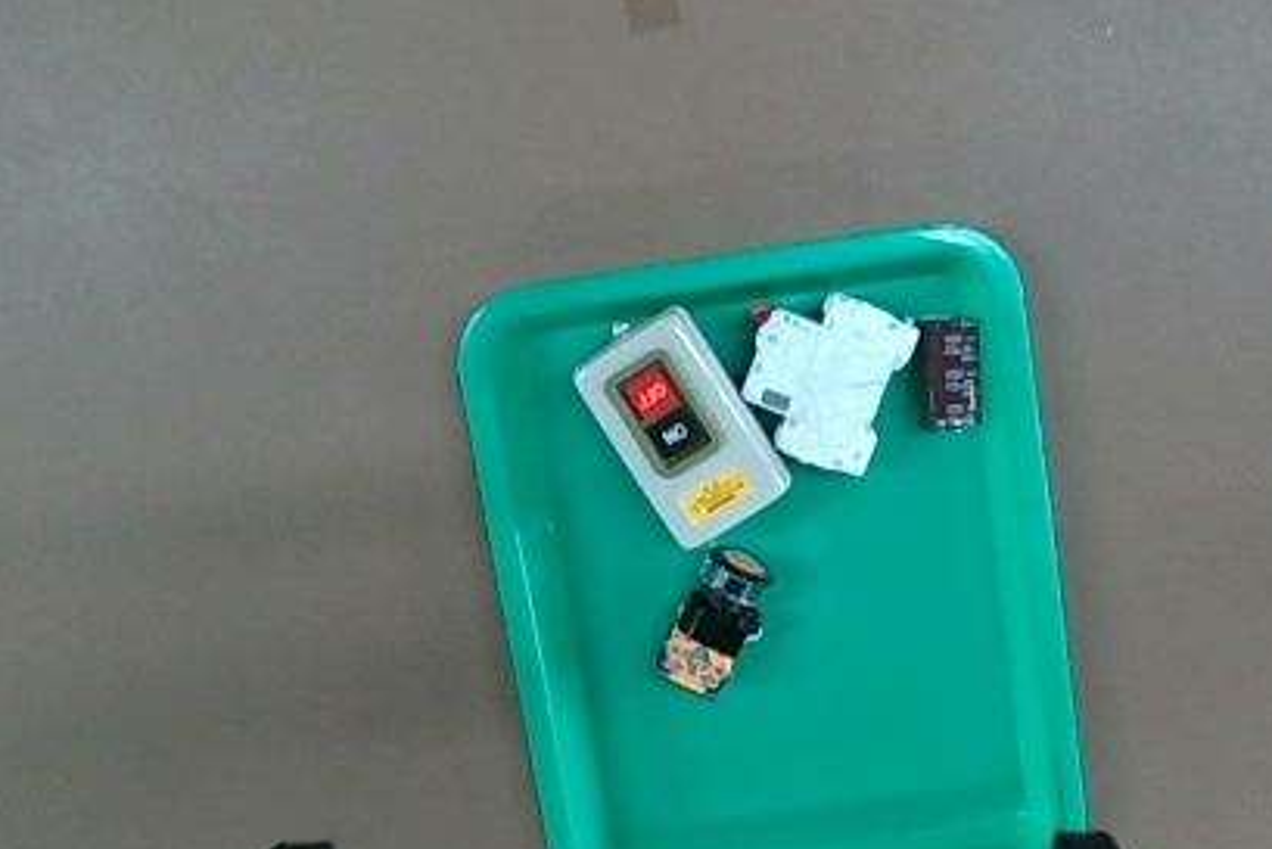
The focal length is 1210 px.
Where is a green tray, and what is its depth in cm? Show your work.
Location: (881, 763)
Endpoints: (509, 626), (1053, 548)
Apparent size = √((1053 - 509)² + (626 - 548)²) = 550 px
True size ≈ 26.4 cm
Distance from the camera = focal length · true size / apparent size = 1210 · 26.4 / 550 = 58.1 cm
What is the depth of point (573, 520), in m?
0.59
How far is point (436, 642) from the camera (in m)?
0.60
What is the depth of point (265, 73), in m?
0.56
